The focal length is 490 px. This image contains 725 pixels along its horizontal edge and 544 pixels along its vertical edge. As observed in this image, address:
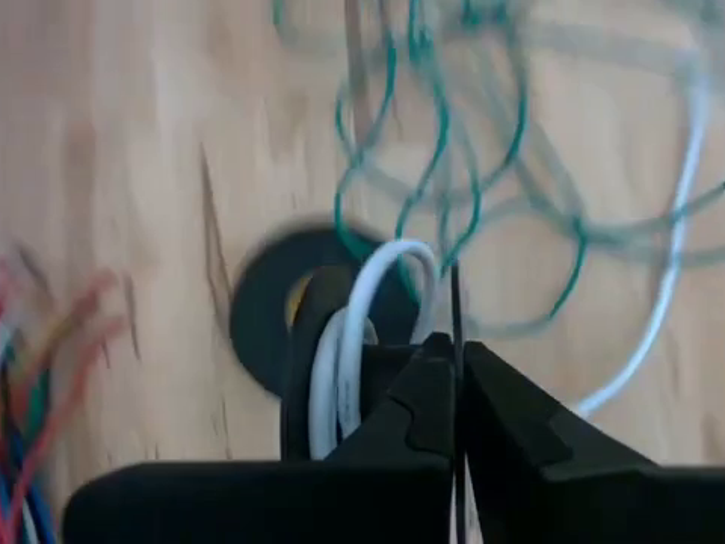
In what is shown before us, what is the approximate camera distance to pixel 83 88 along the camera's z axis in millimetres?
236

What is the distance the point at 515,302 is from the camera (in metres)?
0.21

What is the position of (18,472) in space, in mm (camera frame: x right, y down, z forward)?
(-135, 79, 206)

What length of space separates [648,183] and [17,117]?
28.8cm

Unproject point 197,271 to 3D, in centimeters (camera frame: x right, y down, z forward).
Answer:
(-7.1, 0.0, 22.1)

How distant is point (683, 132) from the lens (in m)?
0.21

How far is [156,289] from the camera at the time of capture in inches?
8.73

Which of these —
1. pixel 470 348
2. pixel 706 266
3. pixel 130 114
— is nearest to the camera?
pixel 470 348

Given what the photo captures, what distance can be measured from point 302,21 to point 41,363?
190 mm

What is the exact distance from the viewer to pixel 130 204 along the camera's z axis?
8.96 inches

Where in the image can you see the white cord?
(668, 286)

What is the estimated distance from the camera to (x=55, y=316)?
0.22 m

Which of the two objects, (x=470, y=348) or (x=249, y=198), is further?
(x=249, y=198)

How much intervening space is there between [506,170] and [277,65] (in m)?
0.12

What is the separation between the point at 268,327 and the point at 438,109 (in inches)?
4.82

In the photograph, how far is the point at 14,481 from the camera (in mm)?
204

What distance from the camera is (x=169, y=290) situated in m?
0.22

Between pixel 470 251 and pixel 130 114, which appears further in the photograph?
pixel 130 114
